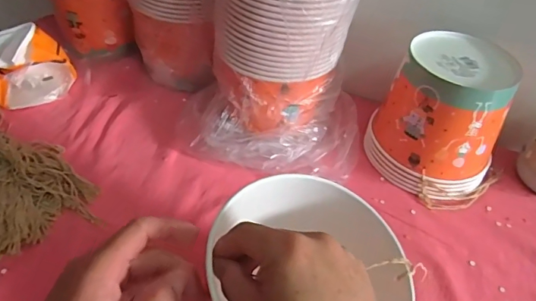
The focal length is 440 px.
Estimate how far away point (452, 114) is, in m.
0.50
